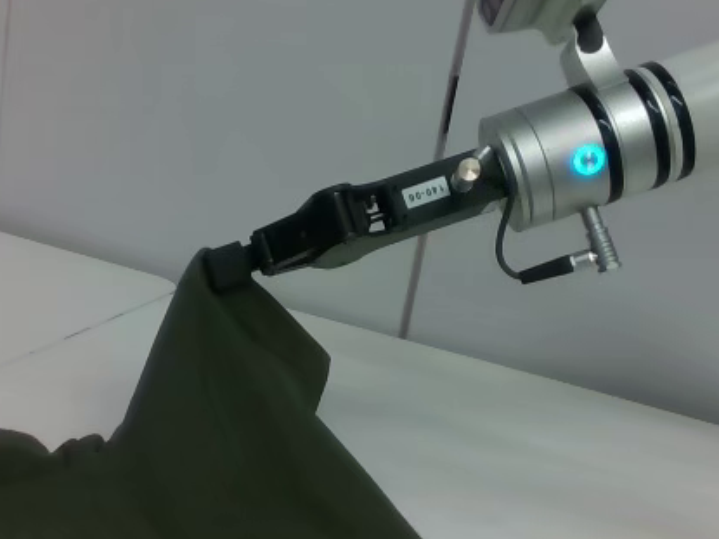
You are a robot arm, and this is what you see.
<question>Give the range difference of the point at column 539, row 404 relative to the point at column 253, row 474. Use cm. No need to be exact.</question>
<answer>Just about 26 cm.</answer>
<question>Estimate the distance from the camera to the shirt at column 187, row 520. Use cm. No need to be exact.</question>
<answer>I'd estimate 46 cm.</answer>
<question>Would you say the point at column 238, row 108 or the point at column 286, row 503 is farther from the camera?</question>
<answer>The point at column 238, row 108 is the farther one.</answer>
